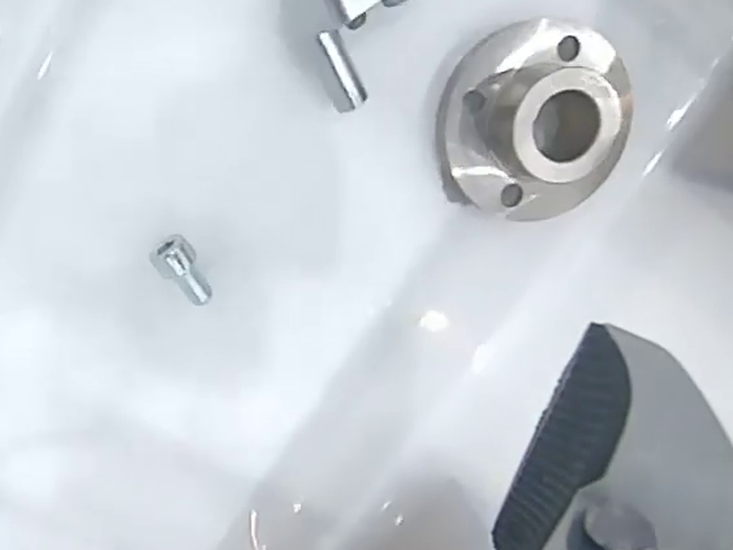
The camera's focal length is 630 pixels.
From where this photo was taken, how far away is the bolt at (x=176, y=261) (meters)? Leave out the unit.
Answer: 0.194
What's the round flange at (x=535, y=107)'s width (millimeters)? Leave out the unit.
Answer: 56
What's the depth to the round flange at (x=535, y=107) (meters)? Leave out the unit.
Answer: 0.171
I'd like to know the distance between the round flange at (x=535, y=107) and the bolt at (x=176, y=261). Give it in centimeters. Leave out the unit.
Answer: 11.3
